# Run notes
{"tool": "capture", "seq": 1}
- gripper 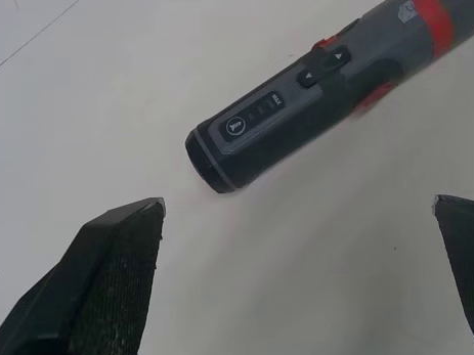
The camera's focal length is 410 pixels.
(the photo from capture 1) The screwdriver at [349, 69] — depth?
15.6 centimetres
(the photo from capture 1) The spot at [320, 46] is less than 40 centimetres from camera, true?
yes
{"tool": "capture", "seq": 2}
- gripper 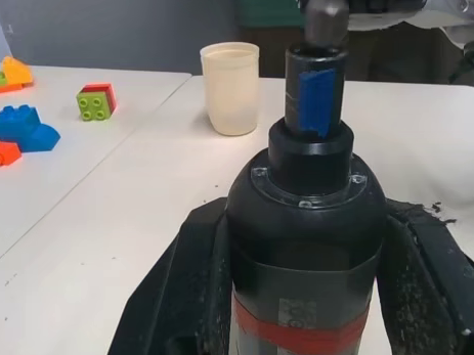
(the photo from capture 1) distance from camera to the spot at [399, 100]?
17.9 centimetres
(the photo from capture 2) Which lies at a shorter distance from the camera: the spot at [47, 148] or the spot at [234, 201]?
the spot at [234, 201]
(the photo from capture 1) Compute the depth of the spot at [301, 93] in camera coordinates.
15.8 centimetres
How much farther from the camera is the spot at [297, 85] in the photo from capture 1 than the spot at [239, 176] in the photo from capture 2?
7.5 centimetres
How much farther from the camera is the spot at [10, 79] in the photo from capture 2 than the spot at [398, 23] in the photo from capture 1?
47.7 centimetres
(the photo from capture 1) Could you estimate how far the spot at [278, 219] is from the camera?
17.8 centimetres
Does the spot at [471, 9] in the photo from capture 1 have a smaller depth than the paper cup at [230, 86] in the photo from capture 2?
yes
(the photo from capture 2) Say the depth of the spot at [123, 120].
50.7 centimetres
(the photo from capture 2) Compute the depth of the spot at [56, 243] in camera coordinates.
31.7 centimetres
